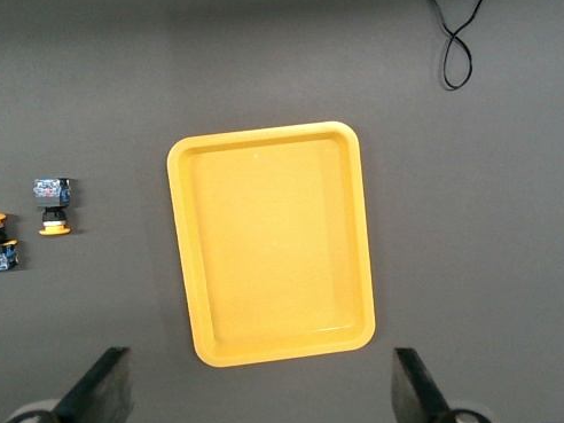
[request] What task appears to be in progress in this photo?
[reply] The photo does not show a definite task, as the gripper is holding nothing and is positioned above an empty tray.
[request] Find the depth of the yellow tray at column 269, row 241.
[reply] 25.8 in
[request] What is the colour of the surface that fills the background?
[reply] The background surface is grey.
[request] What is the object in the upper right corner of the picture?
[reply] It is a thin black cable or cord with a loop in it.
[request] what is distance of the point at column 205, row 248 to the camera
[reply] 25.7 in
